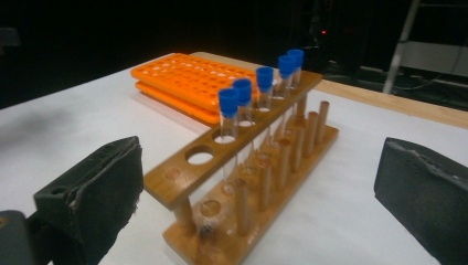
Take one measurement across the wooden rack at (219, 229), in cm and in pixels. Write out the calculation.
Physical span ≈ 20.9 cm
Edge pixels: (165, 237), (326, 125)
Span in the image = √((326 − 165)² + (237 − 125)²) = 196 px
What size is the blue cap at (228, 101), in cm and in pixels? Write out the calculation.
Physical span ≈ 2.1 cm
Edge pixels: (228, 88), (228, 116)
Span in the image = 116 − 88 = 28 px
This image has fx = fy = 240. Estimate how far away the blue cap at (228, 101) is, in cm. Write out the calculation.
Distance = focal length × physical span / span in the image = 240 × 2.1 / 28 = 18.0 cm
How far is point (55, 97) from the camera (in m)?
0.502
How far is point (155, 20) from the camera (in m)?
1.288
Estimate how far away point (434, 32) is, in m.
1.542
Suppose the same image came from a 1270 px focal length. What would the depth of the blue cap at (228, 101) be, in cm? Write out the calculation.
Distance = focal length × physical span / span in the image = 1270 × 2.1 / 28 = 95.2 cm
